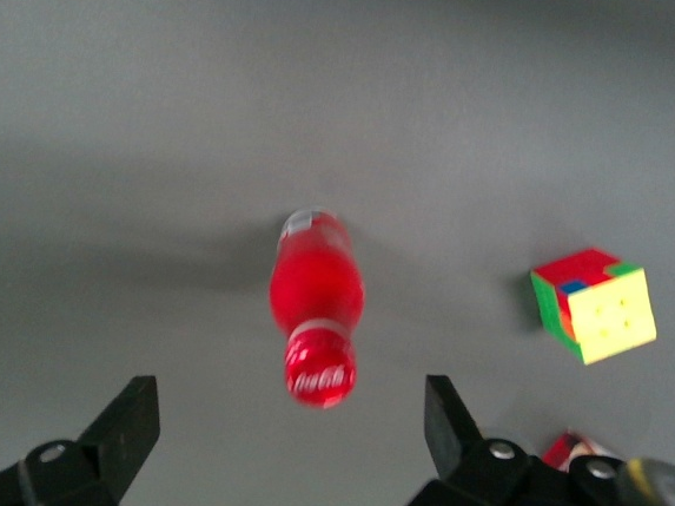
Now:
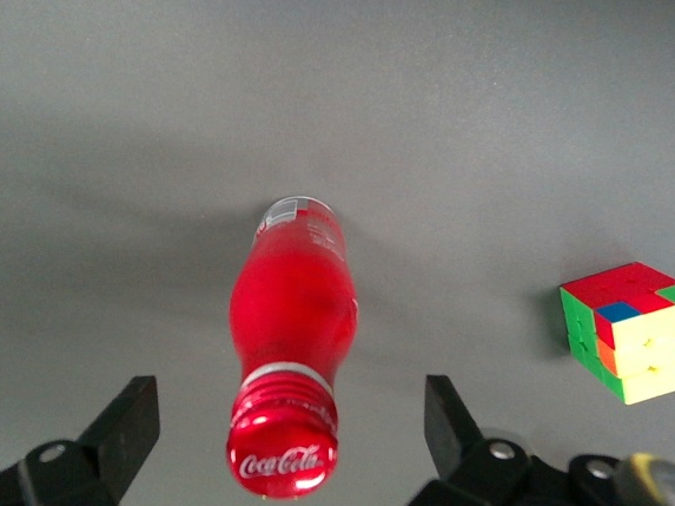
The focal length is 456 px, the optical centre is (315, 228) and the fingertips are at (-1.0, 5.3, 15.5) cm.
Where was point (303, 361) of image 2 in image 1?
[330, 317]
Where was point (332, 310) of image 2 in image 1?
[345, 290]
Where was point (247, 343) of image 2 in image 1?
[287, 314]
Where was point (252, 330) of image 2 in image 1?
[290, 306]
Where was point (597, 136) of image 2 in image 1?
[551, 146]
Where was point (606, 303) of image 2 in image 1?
[565, 282]
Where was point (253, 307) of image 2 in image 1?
[288, 290]
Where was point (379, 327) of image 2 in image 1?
[381, 314]
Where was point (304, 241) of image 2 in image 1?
[321, 242]
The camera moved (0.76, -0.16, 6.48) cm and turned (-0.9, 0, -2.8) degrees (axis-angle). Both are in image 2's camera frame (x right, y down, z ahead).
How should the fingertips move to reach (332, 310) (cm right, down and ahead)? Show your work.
In image 1: (345, 290)
Lens distortion: small
With the camera's turn undone = (345, 290) rotated by (0.9, 0, 2.8) degrees = (342, 284)
Disparity in y = 284 - 310 = -26 px
Pixels from centre = 284 - 228 = 56 px
Depth = (focal length * move down - pixels from centre * move ahead) / disparity = (456 * (-0.16) - 56 * 6.48) / (-26) = (-72.96 - 362.88) / (-26) = -435.84 / (-26) = 16.8 cm
Right of the camera = (x - centre x) * depth / focal length = (332 - 315) * 16.8 / 456 = 0.6 cm
Down from the camera = (y - centre y) * depth / focal length = (310 - 228) * 16.8 / 456 = 3.0 cm
From the fingertips = (right, down, depth) - fingertips = (0.6, 3.0, 16.8) - (-1.0, 5.3, 15.5) = (1.6, -2.3, 1.3) cm
Is that point where the fingertips would close? no
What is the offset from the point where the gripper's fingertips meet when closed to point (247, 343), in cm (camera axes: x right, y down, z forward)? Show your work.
In image 1: (287, 314)
Lens distortion: small
With the camera's turn undone = (287, 314) rotated by (0.9, 0, 2.8) degrees = (283, 305)
Disparity in y = 305 - 343 = -38 px
Pixels from centre = 305 - 228 = 77 px
Depth = (focal length * move down - pixels from centre * move ahead) / disparity = (456 * (-0.16) - 77 * 6.48) / (-38) = (-72.96 - 498.96) / (-38) = -571.92 / (-38) = 15.1 cm
Right of the camera = (x - centre x) * depth / focal length = (247 - 315) * 15.1 / 456 = -2.3 cm
Down from the camera = (y - centre y) * depth / focal length = (343 - 228) * 15.1 / 456 = 3.8 cm
From the fingertips = (right, down, depth) - fingertips = (-2.3, 3.8, 15.1) - (-1.0, 5.3, 15.5) = (-1.3, -1.5, -0.4) cm
Is that point where the fingertips would close? maybe
